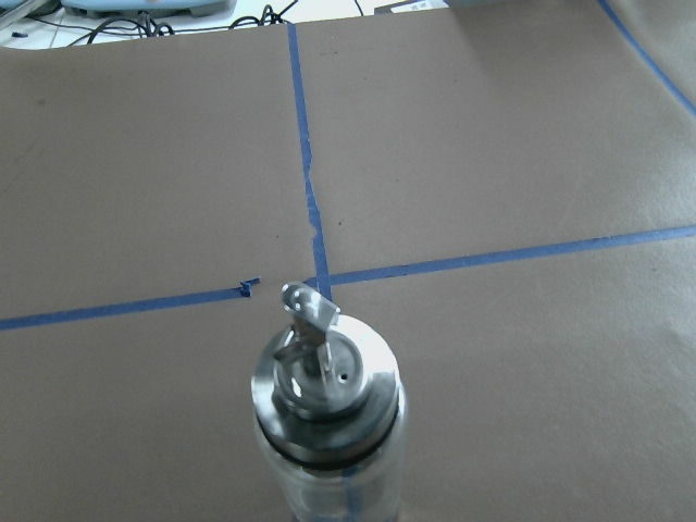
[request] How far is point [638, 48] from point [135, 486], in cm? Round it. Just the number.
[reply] 68
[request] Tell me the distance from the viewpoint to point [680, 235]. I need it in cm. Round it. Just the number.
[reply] 42
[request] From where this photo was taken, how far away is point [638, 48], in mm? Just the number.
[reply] 592
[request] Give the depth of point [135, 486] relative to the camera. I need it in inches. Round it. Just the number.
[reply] 12
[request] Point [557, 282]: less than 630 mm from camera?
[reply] yep
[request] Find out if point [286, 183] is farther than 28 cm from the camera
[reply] yep
